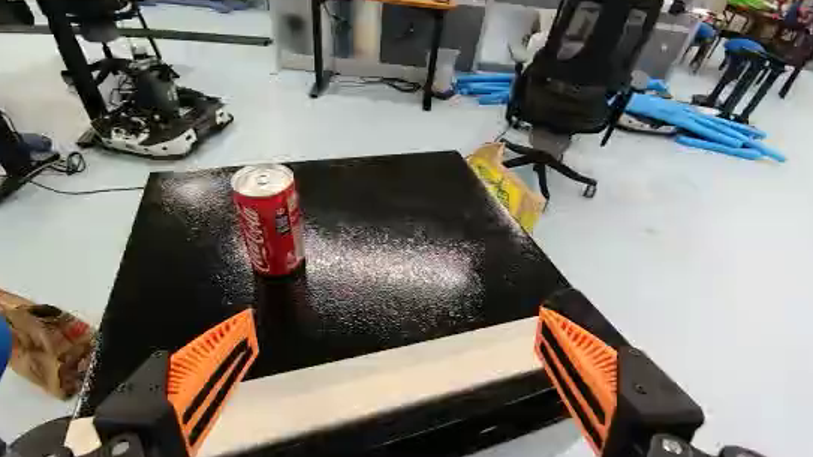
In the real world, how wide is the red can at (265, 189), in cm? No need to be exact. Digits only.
6
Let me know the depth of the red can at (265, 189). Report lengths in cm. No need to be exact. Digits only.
31
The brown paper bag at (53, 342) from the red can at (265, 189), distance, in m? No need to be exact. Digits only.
0.99
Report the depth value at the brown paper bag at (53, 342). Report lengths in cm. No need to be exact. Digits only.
89
